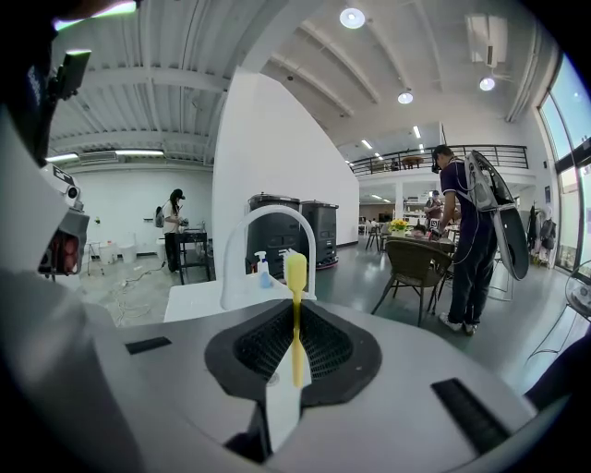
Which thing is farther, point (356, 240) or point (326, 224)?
point (356, 240)

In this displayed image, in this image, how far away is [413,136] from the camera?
4689mm

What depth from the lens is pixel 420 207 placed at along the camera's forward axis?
13.495ft

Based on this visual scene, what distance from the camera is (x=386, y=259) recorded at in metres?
2.618

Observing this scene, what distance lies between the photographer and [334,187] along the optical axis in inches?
124.46

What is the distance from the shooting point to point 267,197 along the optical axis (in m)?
1.415

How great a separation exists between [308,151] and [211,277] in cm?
292.8

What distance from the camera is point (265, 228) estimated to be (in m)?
1.465

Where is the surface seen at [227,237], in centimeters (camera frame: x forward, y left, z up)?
(109.1, 57.5, -3.5)

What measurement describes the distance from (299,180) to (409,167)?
5055mm

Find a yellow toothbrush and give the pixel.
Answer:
(295, 306)

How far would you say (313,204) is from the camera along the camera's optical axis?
6.564ft

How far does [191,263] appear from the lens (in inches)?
77.89

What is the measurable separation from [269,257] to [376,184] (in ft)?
18.006

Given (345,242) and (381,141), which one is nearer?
(345,242)

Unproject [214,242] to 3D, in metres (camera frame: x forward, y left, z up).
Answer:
(1.073, 0.688, -0.074)

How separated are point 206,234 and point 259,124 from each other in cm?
191.4

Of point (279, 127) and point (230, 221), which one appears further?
point (279, 127)
